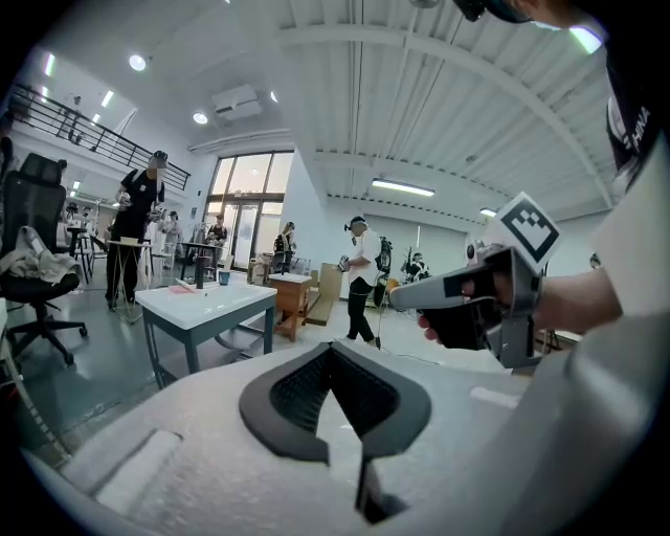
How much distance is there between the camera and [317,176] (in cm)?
283.2

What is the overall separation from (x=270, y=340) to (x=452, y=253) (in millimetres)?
5281

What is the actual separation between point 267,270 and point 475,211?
576.5 centimetres

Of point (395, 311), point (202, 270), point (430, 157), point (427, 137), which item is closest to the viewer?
point (202, 270)

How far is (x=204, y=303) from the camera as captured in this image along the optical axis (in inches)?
21.99

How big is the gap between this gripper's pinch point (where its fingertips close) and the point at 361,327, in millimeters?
1925

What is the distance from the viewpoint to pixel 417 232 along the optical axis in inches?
167.40

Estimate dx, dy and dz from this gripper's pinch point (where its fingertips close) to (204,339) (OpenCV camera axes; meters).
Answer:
(-0.456, 0.207, 0.329)

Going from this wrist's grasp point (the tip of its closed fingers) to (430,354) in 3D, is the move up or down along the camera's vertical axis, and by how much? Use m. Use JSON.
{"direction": "down", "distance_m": 1.158}

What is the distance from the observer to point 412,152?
1976 millimetres

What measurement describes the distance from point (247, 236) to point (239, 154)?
3.438 metres

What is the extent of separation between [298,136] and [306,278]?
1.986 meters

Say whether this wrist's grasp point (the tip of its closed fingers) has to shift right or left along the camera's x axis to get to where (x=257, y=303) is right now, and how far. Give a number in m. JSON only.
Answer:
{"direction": "left", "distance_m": 0.411}

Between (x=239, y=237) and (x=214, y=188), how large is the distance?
8.106 feet

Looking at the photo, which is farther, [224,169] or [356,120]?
[224,169]

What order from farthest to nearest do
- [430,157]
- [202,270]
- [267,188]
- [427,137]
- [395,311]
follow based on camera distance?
[267,188]
[395,311]
[430,157]
[427,137]
[202,270]

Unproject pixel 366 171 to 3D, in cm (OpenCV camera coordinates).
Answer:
(68.4, -185.2, 278.4)

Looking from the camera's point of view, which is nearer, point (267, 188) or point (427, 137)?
point (427, 137)

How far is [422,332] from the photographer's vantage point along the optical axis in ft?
8.347

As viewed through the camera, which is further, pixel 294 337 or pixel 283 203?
pixel 283 203

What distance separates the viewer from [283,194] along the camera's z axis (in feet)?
15.633

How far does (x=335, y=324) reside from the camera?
2606 millimetres

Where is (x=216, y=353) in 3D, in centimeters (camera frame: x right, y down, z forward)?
(-67.2, 51.0, 73.1)

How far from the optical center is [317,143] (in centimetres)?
217.3

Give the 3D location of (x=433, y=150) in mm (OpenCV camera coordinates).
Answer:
(1515, -1722, 1799)

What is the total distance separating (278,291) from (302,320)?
71.1 cm

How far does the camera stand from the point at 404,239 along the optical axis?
4.278m
